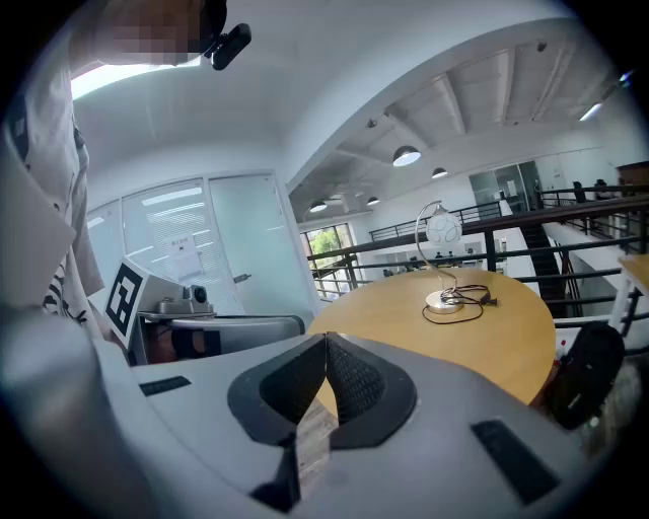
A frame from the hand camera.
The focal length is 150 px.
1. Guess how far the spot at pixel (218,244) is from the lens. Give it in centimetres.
~152.9 cm
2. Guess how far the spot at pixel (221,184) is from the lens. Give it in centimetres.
~157.5 cm
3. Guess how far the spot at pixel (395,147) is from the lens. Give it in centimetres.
~368.7 cm
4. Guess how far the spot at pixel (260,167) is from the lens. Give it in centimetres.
~183.2 cm
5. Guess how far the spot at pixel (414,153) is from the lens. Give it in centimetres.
~198.4 cm
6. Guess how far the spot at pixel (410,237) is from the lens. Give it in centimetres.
~110.3 cm
